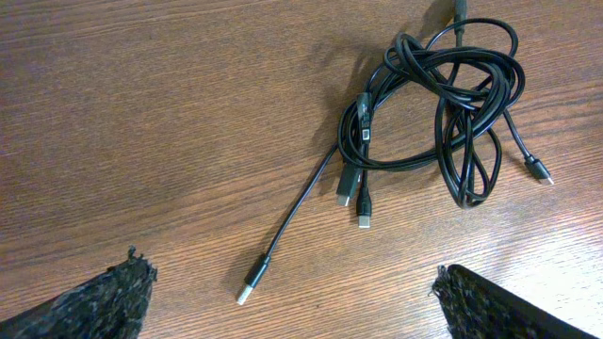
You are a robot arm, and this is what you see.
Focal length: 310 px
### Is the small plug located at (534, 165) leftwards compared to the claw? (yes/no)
No

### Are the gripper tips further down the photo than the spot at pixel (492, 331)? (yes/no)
No

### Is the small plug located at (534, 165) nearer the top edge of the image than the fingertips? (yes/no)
Yes

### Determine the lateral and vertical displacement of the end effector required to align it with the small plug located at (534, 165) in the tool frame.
6.8 inches right, then 0.9 inches down

